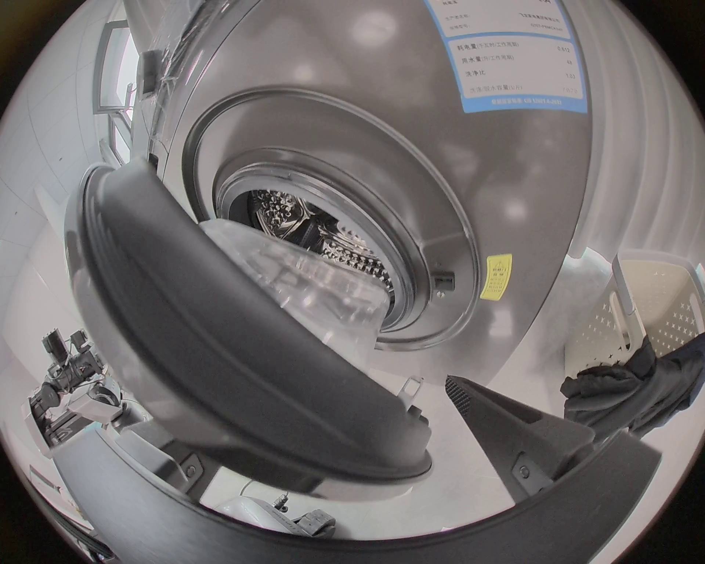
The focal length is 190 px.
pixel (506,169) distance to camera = 74 millimeters
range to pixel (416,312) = 227 millimeters
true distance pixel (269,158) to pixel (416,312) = 224 millimeters
